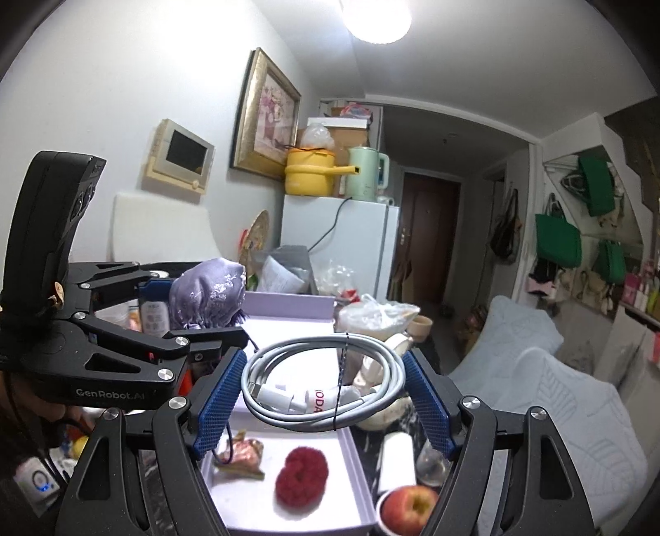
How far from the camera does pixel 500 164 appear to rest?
1.961m

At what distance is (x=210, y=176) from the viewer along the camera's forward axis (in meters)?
0.694

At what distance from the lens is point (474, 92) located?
3.412ft

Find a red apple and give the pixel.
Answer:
(408, 509)

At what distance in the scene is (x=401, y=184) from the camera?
3.557 m

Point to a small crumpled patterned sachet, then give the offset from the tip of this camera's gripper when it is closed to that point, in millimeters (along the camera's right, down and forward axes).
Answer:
(241, 454), offset (-121, 214, 165)

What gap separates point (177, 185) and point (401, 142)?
254.6 centimetres

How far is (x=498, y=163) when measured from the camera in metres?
2.011

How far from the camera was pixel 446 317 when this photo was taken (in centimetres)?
326.7

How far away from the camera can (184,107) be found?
1.595ft

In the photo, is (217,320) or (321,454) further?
(321,454)

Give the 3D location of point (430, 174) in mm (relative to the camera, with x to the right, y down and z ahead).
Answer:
(1606, -1628, 3384)

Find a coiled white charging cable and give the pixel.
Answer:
(326,379)

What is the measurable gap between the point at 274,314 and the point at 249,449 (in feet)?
0.975

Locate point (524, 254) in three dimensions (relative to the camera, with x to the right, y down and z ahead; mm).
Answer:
(1458, -199, 1433)

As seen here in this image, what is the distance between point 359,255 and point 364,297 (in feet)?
1.625

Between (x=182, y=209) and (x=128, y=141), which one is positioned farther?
(x=182, y=209)

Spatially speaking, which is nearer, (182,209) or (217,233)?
(182,209)

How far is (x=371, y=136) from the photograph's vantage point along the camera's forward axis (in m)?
1.515

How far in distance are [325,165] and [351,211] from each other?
231 mm

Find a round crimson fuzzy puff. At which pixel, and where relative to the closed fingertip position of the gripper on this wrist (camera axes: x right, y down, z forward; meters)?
(301, 480), offset (-0.032, 0.230, 0.133)
